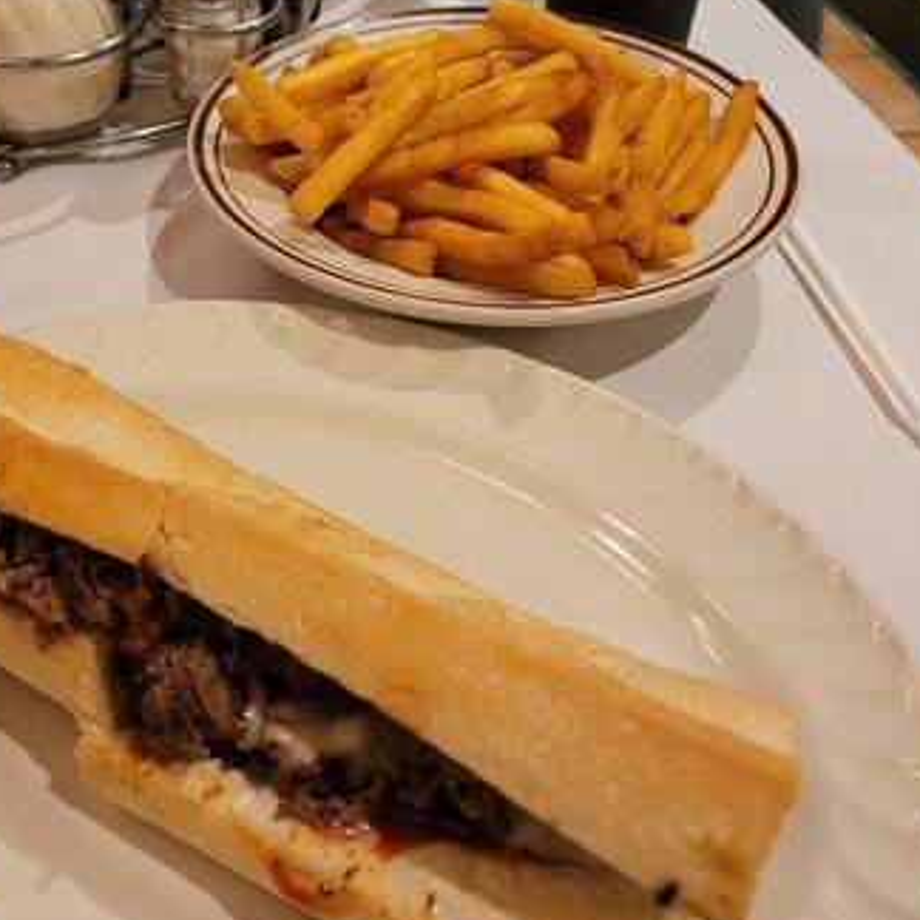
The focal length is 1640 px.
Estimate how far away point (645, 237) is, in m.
0.566
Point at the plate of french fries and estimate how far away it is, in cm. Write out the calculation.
Location: (495, 163)
Edges: (188, 146), (796, 185)
Apparent size = √((796 − 188)² + (185 − 146)²) = 609 px
True size ≈ 21.8 cm
Depth = focal length × true size / apparent size = 1640 × 21.8 / 609 = 58.7 cm
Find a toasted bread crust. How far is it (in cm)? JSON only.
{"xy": [325, 597], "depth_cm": 43.8}
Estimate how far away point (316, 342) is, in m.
0.565
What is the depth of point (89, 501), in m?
0.463
